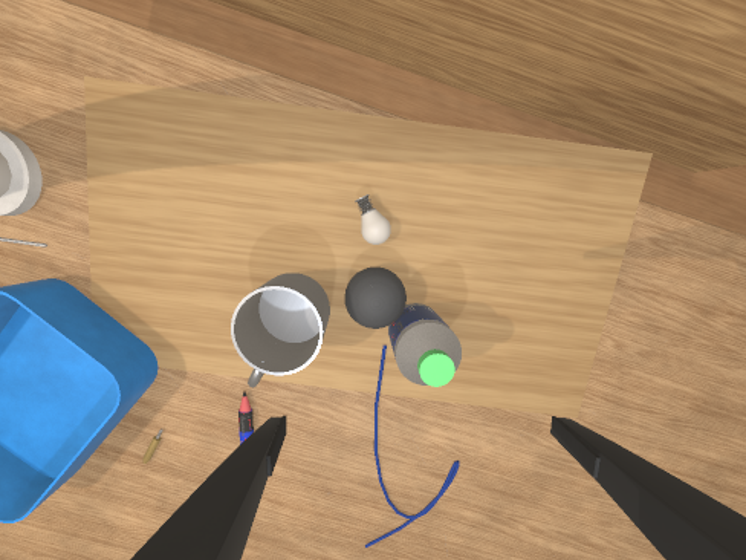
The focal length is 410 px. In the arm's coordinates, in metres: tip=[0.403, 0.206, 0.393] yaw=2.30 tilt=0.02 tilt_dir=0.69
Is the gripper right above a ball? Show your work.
Ball: at (375, 297)
Where the gripper would land: (375, 284)
Offset right in the image ≈ -0.001 m
Offset up in the image ≈ -0.013 m
Image right, in the arm's axes = (cos(yaw), sin(yaw)) = (cos(2.30), sin(2.30)) = (-0.666, 0.746)
Image up, in the arm's axes = (-sin(yaw), cos(yaw)) = (-0.746, -0.666)
Move = offset right · image right + offset up · image up = -0.001 · (-0.666, 0.746) + (-0.013) · (-0.746, -0.666) = (0.010, 0.008) m
New position = tip + move = (0.403, 0.206) + (0.010, 0.008) = (0.413, 0.214) m
Length of the move = √(0.010² + 0.008²) = 0.013 m
Lined up (within 0.02 m)? 0.013 < 0.02, so yes
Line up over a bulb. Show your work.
Bulb: at (373, 222)
Where the gripper would land: (375, 284)
Offset right in the image ≈ -0.001 m
Offset up in the image ≈ 0.060 m
Image right, in the arm's axes = (cos(yaw), sin(yaw)) = (cos(2.30), sin(2.30)) = (-0.666, 0.746)
Image up, in the arm's axes = (-sin(yaw), cos(yaw)) = (-0.746, -0.666)
Move = offset right · image right + offset up · image up = -0.001 · (-0.666, 0.746) + 0.060 · (-0.746, -0.666) = (-0.044, -0.041) m
New position = tip + move = (0.403, 0.206) + (-0.044, -0.041) = (0.359, 0.165) m
Length of the move = √((-0.044)² + (-0.041)²) = 0.060 m
Lined up before moving (within 0.02 m)? 0.060 ≥ 0.02, so no
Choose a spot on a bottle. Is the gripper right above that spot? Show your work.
Bottle: at (424, 346)
Where the gripper would land: (375, 284)
Offset right in the image ≈ 0.041 m
Offset up in the image ≈ -0.047 m
Image right, in the arm's axes = (cos(yaw), sin(yaw)) = (cos(2.30), sin(2.30)) = (-0.666, 0.746)
Image up, in the arm's axes = (-sin(yaw), cos(yaw)) = (-0.746, -0.666)
Move = offset right · image right + offset up · image up = 0.041 · (-0.666, 0.746) + (-0.047) · (-0.746, -0.666) = (0.008, 0.062) m
New position = tip + move = (0.403, 0.206) + (0.008, 0.062) = (0.411, 0.268) m
Length of the move = √(0.008² + 0.062²) = 0.063 m
Lined up (within 0.02 m)? 0.063 ≥ 0.02, so no
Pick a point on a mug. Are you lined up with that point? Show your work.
Mug: at (280, 325)
Where the gripper would land: (375, 284)
Offset right in the image ≈ -0.109 m
Offset up in the image ≈ -0.056 m
Image right, in the arm's axes = (cos(yaw), sin(yaw)) = (cos(2.30), sin(2.30)) = (-0.666, 0.746)
Image up, in the arm's axes = (-sin(yaw), cos(yaw)) = (-0.746, -0.666)
Move = offset right · image right + offset up · image up = -0.109 · (-0.666, 0.746) + (-0.056) · (-0.746, -0.666) = (0.114, -0.044) m
New position = tip + move = (0.403, 0.206) + (0.114, -0.044) = (0.517, 0.162) m
Length of the move = √(0.114² + (-0.044)²) = 0.122 m
Lined up (within 0.02 m)? 0.122 ≥ 0.02, so no
